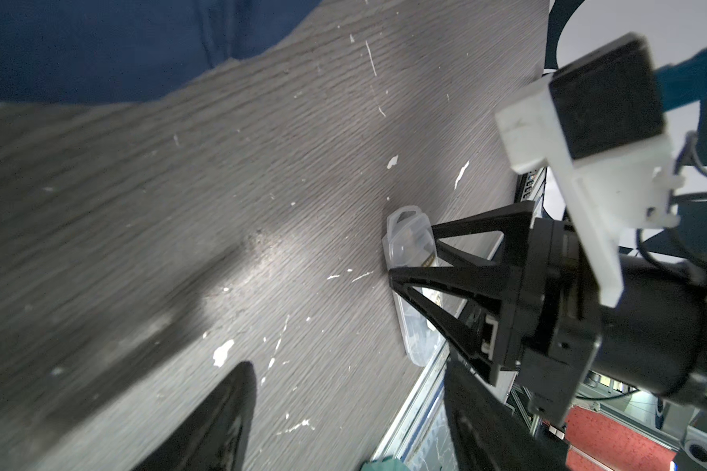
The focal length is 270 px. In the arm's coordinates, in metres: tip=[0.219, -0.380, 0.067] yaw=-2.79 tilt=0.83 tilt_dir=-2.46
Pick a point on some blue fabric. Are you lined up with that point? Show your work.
Blue fabric: pixel (74, 52)
Going straight down, the gripper lands at: (270, 324)
Gap right in the picture ≈ -0.051 m
Gap up in the picture ≈ 0.096 m
Picture right, in the arm's axes = (cos(yaw), sin(yaw)) = (cos(-2.79), sin(-2.79)) = (-0.939, -0.344)
Picture up, in the arm's axes = (-sin(yaw), cos(yaw)) = (0.344, -0.939)
Move = gap right * picture right + gap up * picture up = -0.051 * (-0.939, -0.344) + 0.096 * (0.344, -0.939) = (0.081, -0.073) m
Target = tip + move = (0.219, -0.380) + (0.081, -0.073) = (0.300, -0.453) m
Length of the move = sqrt(0.081^2 + (-0.073)^2) = 0.109 m
Lined up (within 0.02 m)? 0.109 >= 0.02, so no
